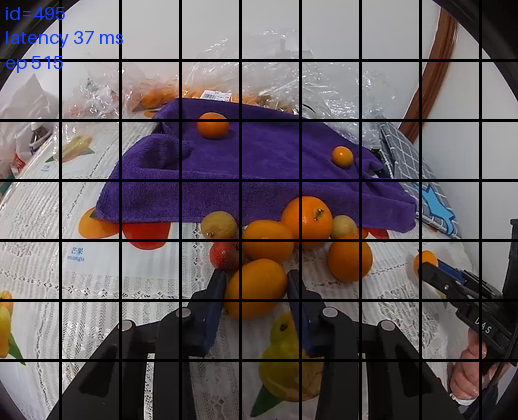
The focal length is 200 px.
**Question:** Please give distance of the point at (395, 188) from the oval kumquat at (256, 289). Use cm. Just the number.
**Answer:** 25.2

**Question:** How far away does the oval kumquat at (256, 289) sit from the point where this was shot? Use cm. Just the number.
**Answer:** 10.4

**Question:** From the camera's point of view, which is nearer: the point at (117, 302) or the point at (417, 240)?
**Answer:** point at (117, 302)

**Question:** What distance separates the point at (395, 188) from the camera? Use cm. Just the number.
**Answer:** 23.2

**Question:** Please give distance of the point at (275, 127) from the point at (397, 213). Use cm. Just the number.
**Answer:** 23.0

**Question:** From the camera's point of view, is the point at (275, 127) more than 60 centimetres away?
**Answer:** nope

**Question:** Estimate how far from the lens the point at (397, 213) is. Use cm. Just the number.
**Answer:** 20.6

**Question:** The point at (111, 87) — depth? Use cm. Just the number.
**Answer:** 19.8

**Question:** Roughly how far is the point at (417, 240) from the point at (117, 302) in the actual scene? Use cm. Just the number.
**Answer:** 35.7

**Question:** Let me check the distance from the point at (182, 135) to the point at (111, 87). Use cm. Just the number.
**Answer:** 17.8

